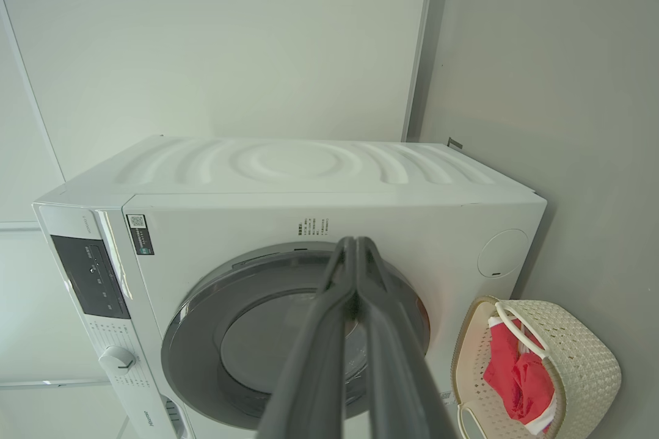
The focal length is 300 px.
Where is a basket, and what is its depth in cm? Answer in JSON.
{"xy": [579, 361], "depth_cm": 40.8}
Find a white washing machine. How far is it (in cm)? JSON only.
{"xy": [194, 229], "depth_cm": 42.0}
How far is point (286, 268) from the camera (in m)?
0.445
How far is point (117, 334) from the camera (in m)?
0.484
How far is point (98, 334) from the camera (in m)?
0.483
